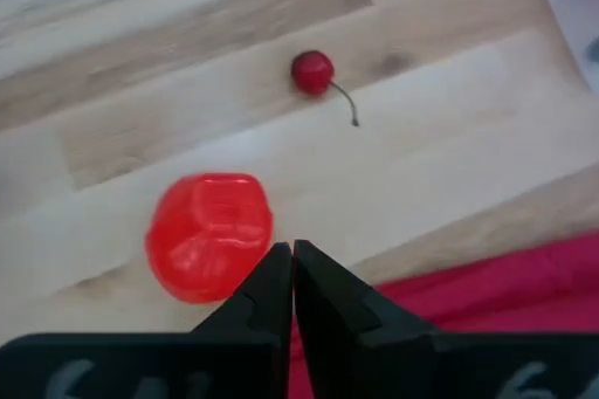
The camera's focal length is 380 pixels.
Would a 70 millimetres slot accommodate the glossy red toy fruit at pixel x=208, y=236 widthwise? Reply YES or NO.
YES

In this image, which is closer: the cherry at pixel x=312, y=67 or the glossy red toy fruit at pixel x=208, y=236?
glossy red toy fruit

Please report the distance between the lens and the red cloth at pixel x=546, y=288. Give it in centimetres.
19.9

